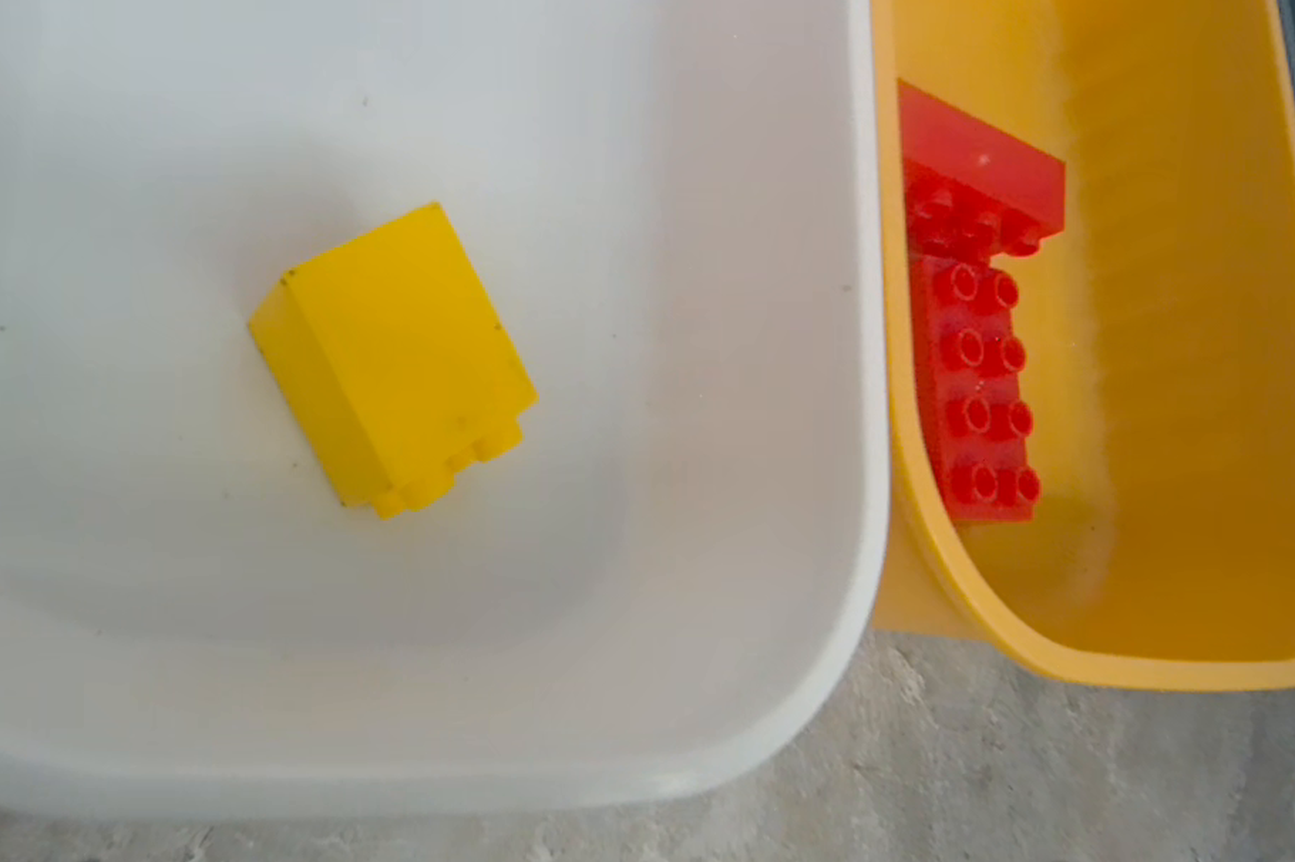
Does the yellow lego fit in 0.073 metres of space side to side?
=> Yes
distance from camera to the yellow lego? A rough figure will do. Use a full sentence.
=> Looking through the camera, the yellow lego is about 0.16 metres away.
